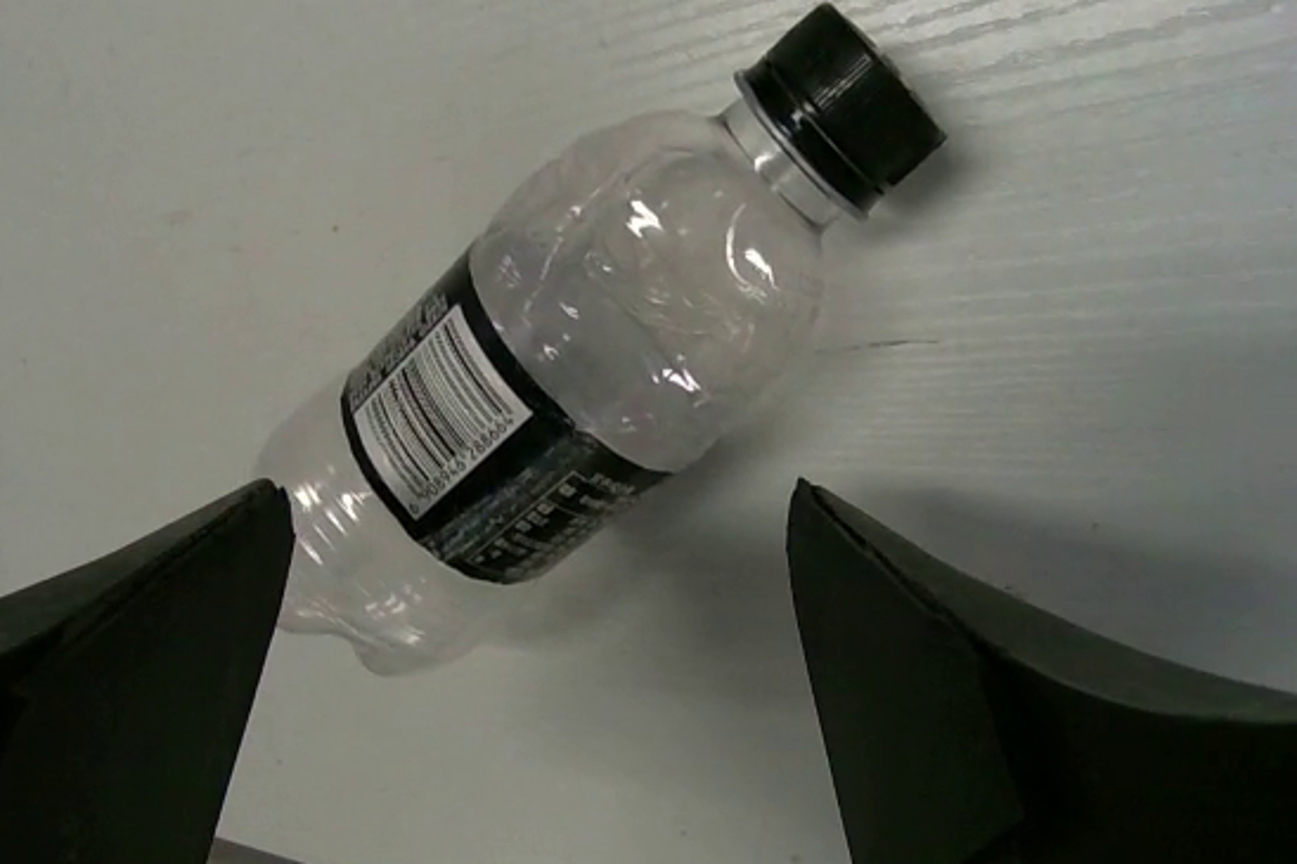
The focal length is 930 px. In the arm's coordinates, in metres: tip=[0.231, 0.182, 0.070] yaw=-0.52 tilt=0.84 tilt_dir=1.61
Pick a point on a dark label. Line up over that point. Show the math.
Dark label: at (465, 448)
Where the gripper would land: (573, 491)
Gap right in the picture ≈ -0.017 m
Gap up in the picture ≈ 0.008 m
Picture right, in the arm's axes = (cos(yaw), sin(yaw)) = (cos(-0.52), sin(-0.52)) = (0.868, -0.497)
Picture up, in the arm's axes = (-sin(yaw), cos(yaw)) = (0.497, 0.868)
Move = gap right * picture right + gap up * picture up = -0.017 * (0.868, -0.497) + 0.008 * (0.497, 0.868) = (-0.011, 0.015) m
Goal = tip + move = (0.231, 0.182) + (-0.011, 0.015) = (0.220, 0.197) m
Distance to move = sqrt((-0.011)^2 + 0.015^2) = 0.019 m
Lined up before moving (within 0.02 m)? 0.019 < 0.02, so yes
